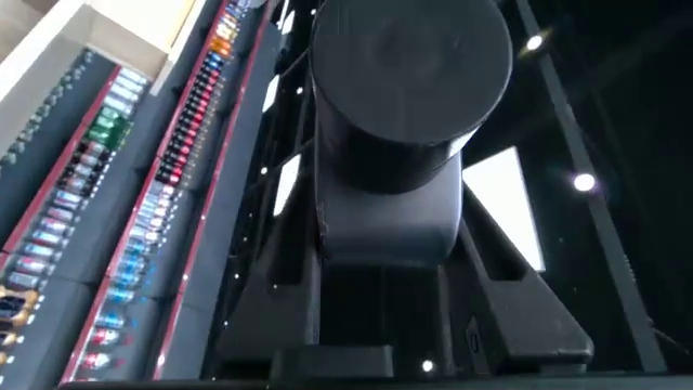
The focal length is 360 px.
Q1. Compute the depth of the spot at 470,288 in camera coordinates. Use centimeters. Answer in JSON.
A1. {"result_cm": 8.7}

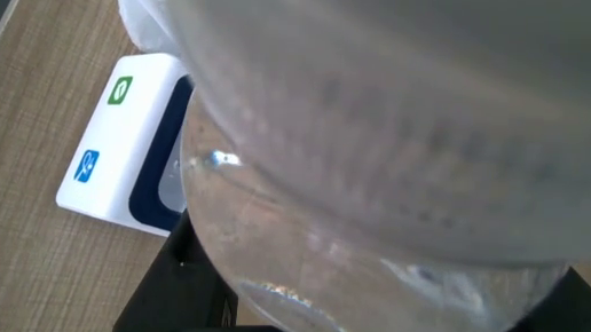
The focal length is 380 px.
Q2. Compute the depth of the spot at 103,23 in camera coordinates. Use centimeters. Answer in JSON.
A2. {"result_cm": 24.7}

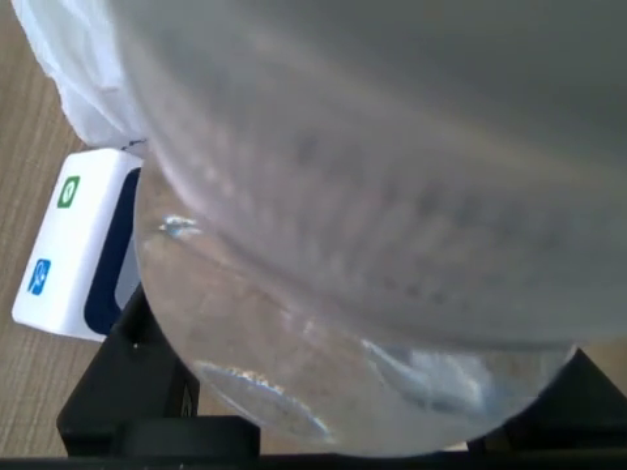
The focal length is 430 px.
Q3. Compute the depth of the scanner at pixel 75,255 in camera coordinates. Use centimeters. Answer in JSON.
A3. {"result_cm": 22.4}

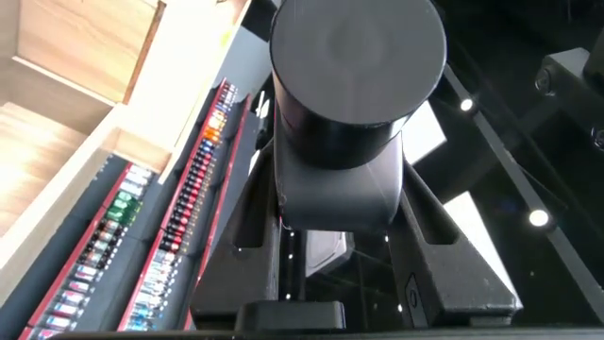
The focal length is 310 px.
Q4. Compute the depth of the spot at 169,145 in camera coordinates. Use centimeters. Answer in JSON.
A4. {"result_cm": 92.1}

